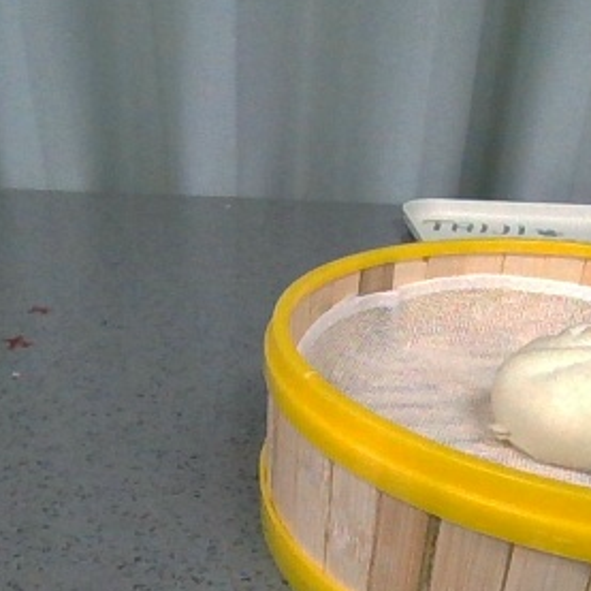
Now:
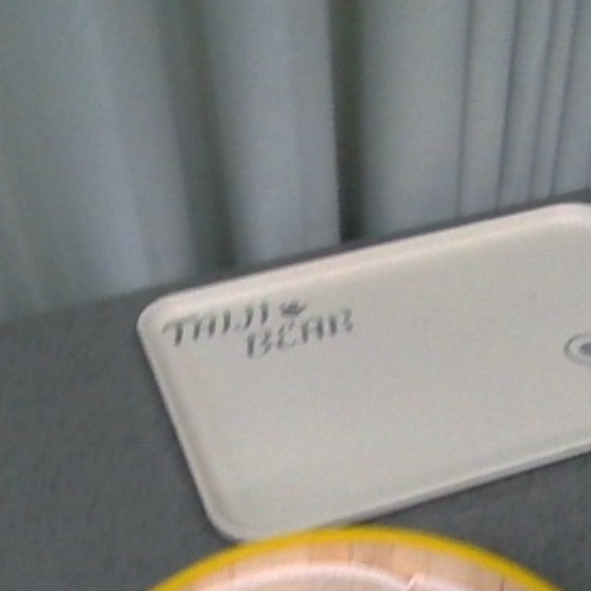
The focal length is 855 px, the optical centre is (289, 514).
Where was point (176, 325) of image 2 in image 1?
[434, 221]
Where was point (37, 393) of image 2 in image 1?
[296, 234]
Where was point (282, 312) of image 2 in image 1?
[539, 232]
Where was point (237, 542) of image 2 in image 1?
hidden
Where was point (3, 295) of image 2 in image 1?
[279, 176]
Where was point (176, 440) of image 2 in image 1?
hidden
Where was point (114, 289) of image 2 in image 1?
[379, 195]
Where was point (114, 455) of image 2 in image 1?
hidden
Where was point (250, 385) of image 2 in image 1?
hidden
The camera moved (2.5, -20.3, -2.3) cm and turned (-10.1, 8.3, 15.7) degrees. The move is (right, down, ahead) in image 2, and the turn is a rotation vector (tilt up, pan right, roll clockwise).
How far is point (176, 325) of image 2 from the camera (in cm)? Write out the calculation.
Match in image 1: (434, 221)
Lens distortion: small
Without the rotation = (434, 221) rotated by (10.1, -8.3, -15.7) degrees = (204, 30)
Shift in y = 30 - 325 = -295 px
Pixels from centre = 30 - 514 = -484 px
Depth = (focal length * move down - pixels from centre * move ahead) / shift = (855 * (-20.3) - (-484) * (-2.3)) / (-295) = (-17356.5 - 1113.2) / (-295) = -18469.7 / (-295) = 62.6 cm
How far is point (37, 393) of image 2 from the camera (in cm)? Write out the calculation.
Match in image 1: (296, 234)
Lens distortion: small
Without the rotation = (296, 234) rotated by (10.1, -8.3, -15.7) degrees = (63, 78)
Shift in y = 78 - 393 = -315 px
Pixels from centre = 78 - 514 = -436 px
Depth = (focal length * move down - pixels from centre * move ahead) / shift = (855 * (-20.3) - (-436) * (-2.3)) / (-315) = (-17356.5 - 1002.8) / (-315) = -18359.3 / (-315) = 58.3 cm
